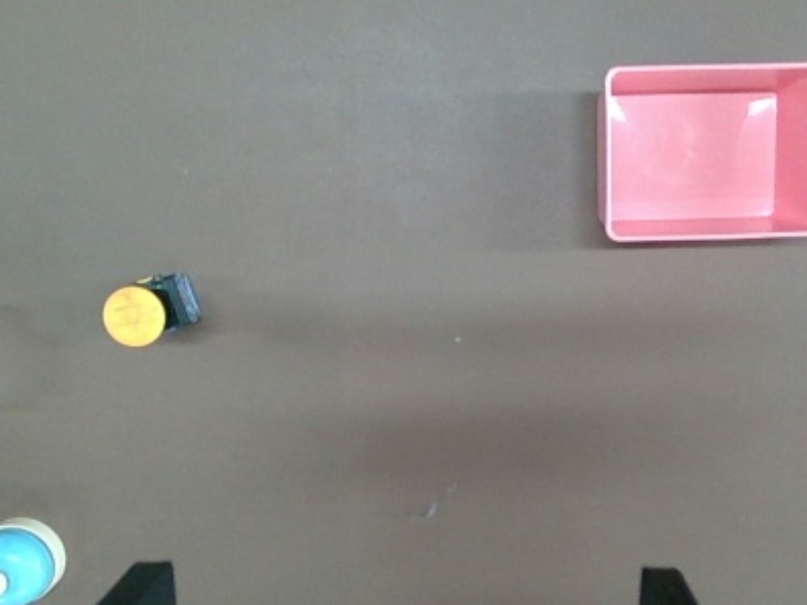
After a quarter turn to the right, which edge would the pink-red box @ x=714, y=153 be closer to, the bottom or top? Bottom.
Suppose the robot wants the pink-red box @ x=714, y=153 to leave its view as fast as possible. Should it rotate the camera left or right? Left.
